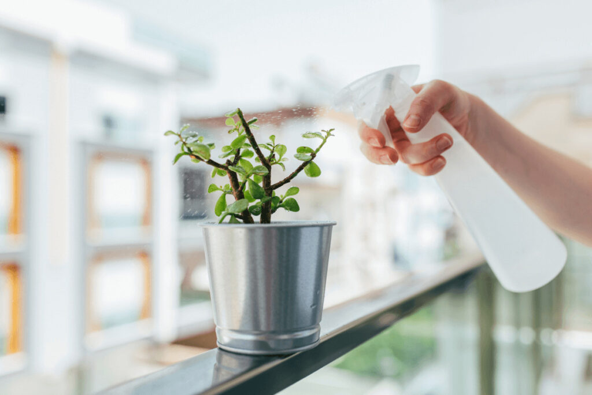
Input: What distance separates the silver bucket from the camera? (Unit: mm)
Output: About 456 mm from the camera.
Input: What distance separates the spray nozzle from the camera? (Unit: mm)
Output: About 539 mm from the camera.
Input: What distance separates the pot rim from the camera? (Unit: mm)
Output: About 457 mm from the camera.
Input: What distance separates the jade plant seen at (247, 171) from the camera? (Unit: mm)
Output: About 486 mm from the camera.
